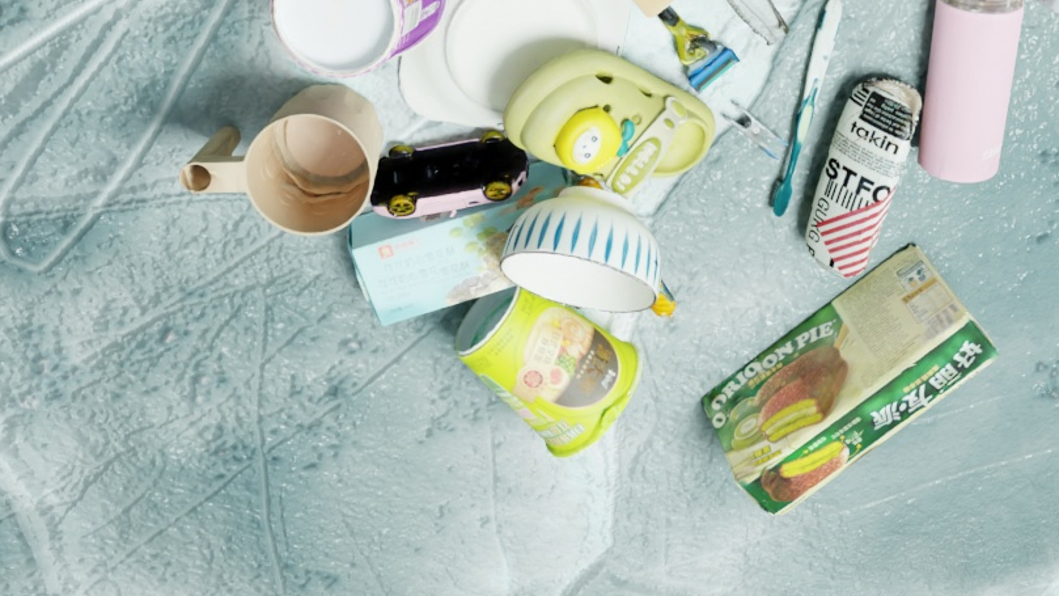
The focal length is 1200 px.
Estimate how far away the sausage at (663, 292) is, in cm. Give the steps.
Opposite edges: (585, 178), (671, 317)
Real size across the view ≈ 13.3 cm
Apparent size = √((671 - 585)² + (317 - 178)²) = 163 px
Depth = focal length · real size / apparent size = 1200 · 13.3 / 163 = 97.9 cm
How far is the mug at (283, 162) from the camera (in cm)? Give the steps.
Opposite edges: (182, 167), (378, 166)
Real size across the view ≈ 13.5 cm
Apparent size = √((378 - 182)² + (167 - 166)²) = 196 px
Depth = focal length · real size / apparent size = 1200 · 13.5 / 196 = 82.7 cm
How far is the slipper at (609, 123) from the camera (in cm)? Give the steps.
Opposite edges: (527, 77), (698, 163)
Real size across the view ≈ 14.0 cm
Apparent size = √((698 - 527)² + (163 - 77)²) = 191 px
Depth = focal length · real size / apparent size = 1200 · 14.0 / 191 = 88.0 cm
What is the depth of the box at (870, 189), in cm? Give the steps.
Opposite edges: (895, 78), (831, 269)
Real size across the view ≈ 16.5 cm
Apparent size = √((895 - 831)² + (269 - 78)²) = 201 px
Depth = focal length · real size / apparent size = 1200 · 16.5 / 201 = 98.5 cm
